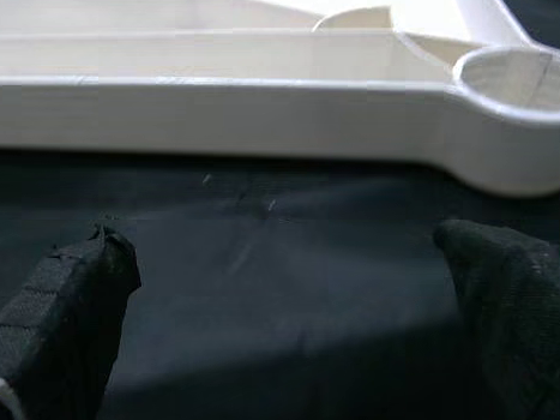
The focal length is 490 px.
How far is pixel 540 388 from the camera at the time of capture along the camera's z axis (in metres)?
0.074

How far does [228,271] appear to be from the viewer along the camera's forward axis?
6.62 inches

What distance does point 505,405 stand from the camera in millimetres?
82

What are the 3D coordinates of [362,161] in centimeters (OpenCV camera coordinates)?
(3.5, -2.0, 21.2)

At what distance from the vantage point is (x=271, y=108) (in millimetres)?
205

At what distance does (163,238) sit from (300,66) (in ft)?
0.369

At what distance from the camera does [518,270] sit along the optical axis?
0.081 metres

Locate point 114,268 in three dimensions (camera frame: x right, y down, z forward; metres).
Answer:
(-0.030, 0.011, 0.090)

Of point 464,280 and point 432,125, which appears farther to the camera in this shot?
point 432,125

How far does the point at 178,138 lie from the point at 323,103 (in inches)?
2.63

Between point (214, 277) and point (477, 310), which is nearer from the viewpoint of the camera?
point (477, 310)

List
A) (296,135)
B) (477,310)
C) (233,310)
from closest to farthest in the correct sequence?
(477,310), (233,310), (296,135)

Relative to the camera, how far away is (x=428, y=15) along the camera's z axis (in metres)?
0.320

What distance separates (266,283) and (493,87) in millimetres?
126

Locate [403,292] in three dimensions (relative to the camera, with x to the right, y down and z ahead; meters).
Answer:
(0.039, 0.026, 0.159)

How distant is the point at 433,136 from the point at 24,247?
16.2cm

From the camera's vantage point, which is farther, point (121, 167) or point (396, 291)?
point (121, 167)

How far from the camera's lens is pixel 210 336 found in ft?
0.490

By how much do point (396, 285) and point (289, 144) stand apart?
0.081 metres

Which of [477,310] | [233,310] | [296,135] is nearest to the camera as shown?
[477,310]

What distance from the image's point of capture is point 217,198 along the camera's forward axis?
0.647 ft

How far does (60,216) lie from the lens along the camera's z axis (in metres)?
0.193

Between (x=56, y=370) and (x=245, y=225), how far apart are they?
4.74 inches
